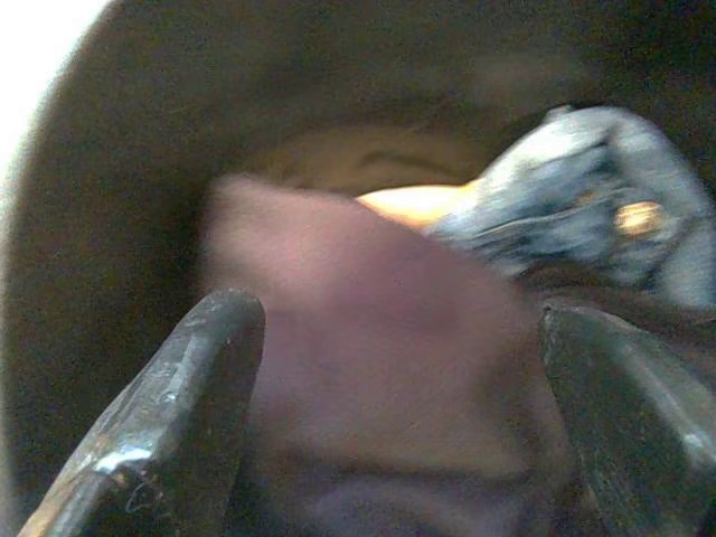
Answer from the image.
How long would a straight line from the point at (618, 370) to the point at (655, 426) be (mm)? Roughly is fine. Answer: roughly 11 mm
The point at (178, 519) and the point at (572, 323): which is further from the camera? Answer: the point at (572, 323)
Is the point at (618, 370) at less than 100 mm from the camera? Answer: yep
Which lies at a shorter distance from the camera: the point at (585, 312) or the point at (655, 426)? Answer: the point at (655, 426)
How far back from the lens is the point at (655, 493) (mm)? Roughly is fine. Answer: roughly 63 mm
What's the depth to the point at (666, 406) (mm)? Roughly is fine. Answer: roughly 63 mm
